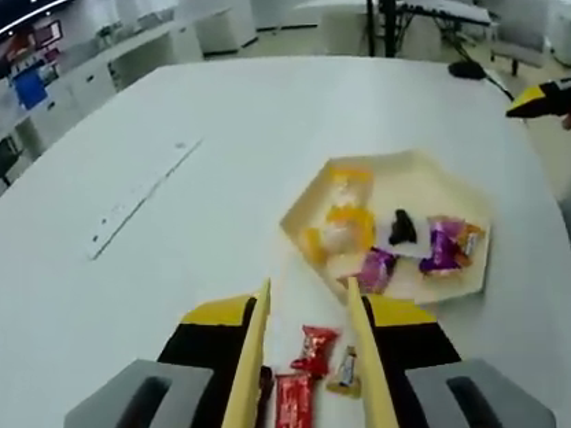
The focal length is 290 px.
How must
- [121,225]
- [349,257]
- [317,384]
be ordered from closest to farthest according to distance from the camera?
[317,384] < [349,257] < [121,225]

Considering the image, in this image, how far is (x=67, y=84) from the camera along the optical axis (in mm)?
1553

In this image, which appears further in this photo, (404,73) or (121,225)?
(404,73)

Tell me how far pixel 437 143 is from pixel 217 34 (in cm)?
417.8

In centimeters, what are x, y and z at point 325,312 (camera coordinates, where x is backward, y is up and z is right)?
(-25.0, -8.9, 3.5)

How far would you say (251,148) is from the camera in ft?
1.472

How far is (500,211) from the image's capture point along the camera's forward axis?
27.6cm

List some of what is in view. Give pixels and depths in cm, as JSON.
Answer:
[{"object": "tray", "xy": [448, 286], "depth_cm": 22.4}]

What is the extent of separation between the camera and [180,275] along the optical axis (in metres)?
0.303

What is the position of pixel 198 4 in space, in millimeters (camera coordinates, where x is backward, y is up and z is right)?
(-3335, 3025, -1368)

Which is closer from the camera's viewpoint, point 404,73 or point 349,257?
point 349,257

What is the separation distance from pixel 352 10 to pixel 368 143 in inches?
71.22

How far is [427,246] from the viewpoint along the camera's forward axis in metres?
0.248

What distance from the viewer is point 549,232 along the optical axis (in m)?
0.235

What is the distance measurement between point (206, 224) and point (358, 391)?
0.254 meters

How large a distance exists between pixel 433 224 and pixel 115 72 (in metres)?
3.736

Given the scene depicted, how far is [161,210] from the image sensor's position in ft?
1.257

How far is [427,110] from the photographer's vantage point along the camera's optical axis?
17.73 inches
